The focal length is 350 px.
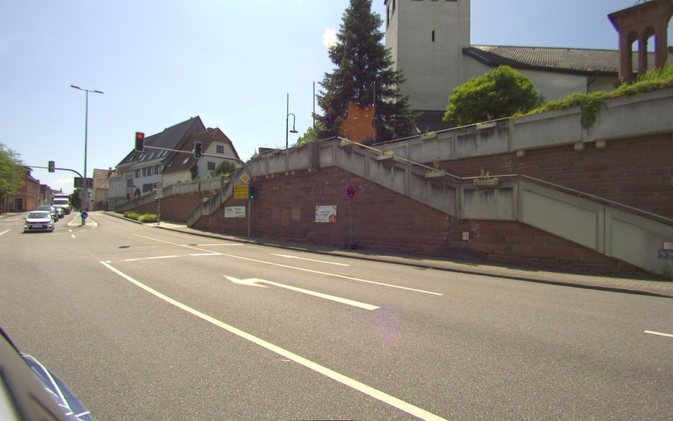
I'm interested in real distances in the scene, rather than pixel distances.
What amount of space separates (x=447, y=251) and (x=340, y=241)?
19.1ft

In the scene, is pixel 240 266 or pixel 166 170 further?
pixel 166 170

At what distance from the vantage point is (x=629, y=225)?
899 cm

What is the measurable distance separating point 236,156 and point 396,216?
45.4m

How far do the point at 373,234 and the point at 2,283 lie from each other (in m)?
12.2

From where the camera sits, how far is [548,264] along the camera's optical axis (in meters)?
10.5

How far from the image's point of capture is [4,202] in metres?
53.4

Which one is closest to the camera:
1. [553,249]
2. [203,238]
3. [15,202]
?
[553,249]

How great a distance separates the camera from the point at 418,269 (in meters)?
11.3

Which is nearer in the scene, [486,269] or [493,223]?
[486,269]

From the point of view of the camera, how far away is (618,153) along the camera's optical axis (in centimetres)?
1144

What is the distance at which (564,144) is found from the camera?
40.2ft

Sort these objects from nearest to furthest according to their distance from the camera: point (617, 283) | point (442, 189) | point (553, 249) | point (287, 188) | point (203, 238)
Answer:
1. point (617, 283)
2. point (553, 249)
3. point (442, 189)
4. point (287, 188)
5. point (203, 238)

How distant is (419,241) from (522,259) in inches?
152

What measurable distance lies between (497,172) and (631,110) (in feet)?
15.0

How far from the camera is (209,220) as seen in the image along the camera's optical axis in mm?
29666

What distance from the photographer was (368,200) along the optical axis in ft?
52.7

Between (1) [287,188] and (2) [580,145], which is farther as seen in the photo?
(1) [287,188]

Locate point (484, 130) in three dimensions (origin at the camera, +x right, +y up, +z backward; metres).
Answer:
(6.45, 3.21, -14.70)

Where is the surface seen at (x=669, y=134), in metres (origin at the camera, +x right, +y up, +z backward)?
(10.22, 2.20, -10.56)

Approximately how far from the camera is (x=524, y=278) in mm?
9171

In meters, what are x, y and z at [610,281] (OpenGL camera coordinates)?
(6.78, -1.69, -8.51)

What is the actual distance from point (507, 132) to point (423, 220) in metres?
4.81
